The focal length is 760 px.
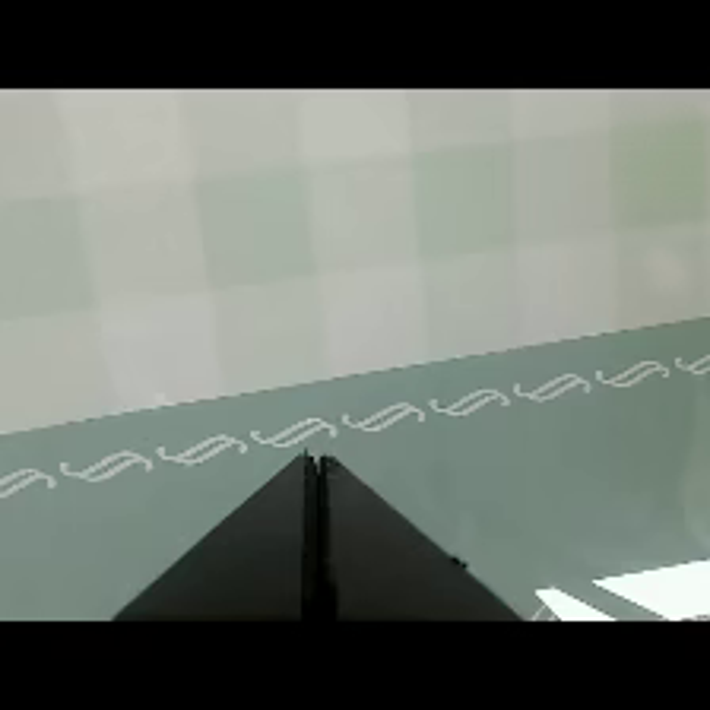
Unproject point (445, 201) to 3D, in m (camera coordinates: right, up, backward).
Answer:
(0.042, 0.061, -0.279)

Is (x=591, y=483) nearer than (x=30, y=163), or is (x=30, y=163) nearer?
(x=30, y=163)

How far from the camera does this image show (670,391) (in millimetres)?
313

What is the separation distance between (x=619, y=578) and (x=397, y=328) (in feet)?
0.492

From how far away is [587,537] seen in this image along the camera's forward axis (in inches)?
12.58

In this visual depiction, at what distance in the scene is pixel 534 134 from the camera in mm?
281

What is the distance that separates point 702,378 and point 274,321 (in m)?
0.180

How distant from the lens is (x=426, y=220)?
0.917 ft

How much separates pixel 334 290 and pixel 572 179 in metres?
0.100

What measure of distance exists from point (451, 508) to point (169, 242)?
5.91 inches

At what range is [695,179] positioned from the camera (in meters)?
0.296

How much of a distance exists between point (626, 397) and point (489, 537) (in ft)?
0.261

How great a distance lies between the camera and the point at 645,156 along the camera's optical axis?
29.1 centimetres

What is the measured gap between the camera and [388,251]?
279 millimetres

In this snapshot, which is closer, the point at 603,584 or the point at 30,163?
the point at 30,163

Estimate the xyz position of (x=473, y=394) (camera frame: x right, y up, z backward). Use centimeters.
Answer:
(5.6, -1.1, -29.7)

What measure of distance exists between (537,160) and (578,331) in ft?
0.225

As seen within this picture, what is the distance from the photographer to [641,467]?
31.8 centimetres

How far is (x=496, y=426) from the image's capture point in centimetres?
30.1

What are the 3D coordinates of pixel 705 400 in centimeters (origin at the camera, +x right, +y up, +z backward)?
(15.6, -1.4, -31.7)
